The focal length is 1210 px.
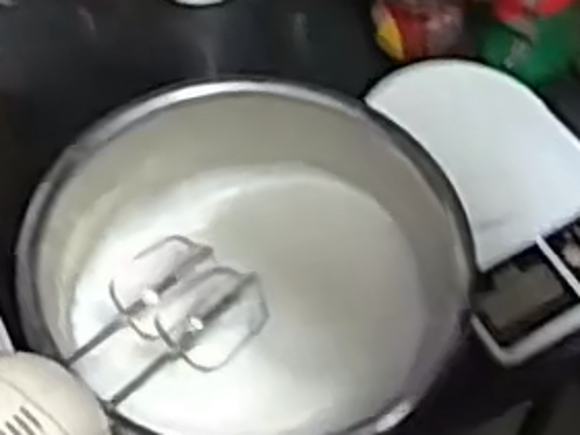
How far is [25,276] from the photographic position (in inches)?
28.83

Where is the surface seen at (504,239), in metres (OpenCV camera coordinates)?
(0.141, 0.014, 0.822)

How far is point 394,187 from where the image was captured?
0.794 m

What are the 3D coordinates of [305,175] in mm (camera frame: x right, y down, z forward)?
(10, -29, 814)

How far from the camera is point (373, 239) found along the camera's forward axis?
31.32 inches

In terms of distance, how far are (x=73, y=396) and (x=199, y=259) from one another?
170mm

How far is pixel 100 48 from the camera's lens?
1031 millimetres

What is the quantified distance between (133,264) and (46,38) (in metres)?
0.326

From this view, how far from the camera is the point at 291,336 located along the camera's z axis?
79.9 centimetres

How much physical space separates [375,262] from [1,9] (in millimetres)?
433

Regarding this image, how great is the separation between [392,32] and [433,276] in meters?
0.229

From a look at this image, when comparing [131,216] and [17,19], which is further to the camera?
[17,19]

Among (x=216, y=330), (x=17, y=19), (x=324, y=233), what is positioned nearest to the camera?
(x=216, y=330)

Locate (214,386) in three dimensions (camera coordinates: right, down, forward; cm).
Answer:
(-5.0, 11.1, 79.6)

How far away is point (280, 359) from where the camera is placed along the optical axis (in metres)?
0.796

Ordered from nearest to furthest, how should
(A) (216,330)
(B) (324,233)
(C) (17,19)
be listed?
(A) (216,330) < (B) (324,233) < (C) (17,19)

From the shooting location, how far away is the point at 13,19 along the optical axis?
3.358 ft

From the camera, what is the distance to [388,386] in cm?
77.4

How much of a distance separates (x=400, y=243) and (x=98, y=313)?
20.3 cm

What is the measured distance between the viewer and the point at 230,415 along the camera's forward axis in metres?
0.787

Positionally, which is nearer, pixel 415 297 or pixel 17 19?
pixel 415 297

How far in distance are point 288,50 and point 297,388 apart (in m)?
0.378
